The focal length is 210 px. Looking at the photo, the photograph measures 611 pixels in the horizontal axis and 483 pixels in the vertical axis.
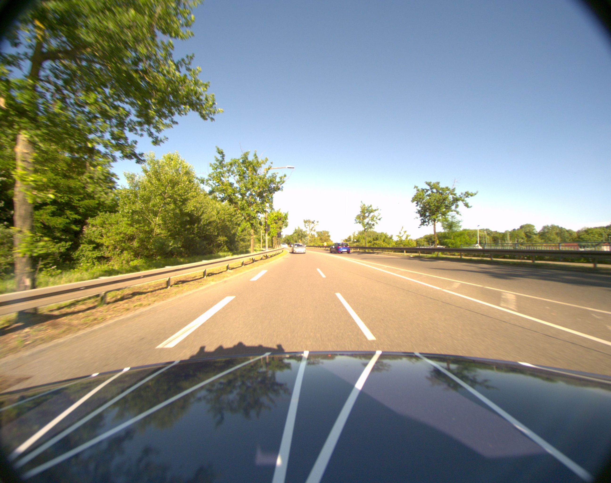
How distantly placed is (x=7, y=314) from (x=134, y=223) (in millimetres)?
14128

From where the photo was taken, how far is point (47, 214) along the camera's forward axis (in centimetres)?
1059

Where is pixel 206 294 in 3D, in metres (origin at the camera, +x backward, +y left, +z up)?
(-7.28, 3.40, -1.71)

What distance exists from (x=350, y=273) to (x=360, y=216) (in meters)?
19.3

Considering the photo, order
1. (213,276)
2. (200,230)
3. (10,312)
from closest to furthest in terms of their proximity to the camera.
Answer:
(10,312), (213,276), (200,230)

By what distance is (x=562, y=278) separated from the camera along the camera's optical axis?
7.92 metres

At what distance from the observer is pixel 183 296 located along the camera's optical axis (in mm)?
6564

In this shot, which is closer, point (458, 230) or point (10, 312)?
point (10, 312)

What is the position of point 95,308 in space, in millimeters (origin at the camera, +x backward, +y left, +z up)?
(-5245, 5168, -1576)

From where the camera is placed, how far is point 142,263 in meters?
13.6

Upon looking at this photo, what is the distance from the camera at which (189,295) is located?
668 cm

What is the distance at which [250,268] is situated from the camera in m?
12.3

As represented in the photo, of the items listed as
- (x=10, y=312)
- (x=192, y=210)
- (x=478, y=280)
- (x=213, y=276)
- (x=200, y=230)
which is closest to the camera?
(x=10, y=312)

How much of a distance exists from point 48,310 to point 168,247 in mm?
12250

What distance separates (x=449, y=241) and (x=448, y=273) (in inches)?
482

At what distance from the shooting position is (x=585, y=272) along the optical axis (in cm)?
835

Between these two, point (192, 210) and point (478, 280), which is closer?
point (478, 280)

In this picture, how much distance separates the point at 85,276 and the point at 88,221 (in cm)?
984

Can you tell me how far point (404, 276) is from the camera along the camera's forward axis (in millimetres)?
9330

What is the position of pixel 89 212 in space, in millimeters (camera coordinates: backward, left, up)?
(-14153, 14349, 2091)

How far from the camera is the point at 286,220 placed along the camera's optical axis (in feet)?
90.2

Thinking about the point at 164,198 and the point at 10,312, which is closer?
the point at 10,312

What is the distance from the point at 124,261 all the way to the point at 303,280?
1288 centimetres
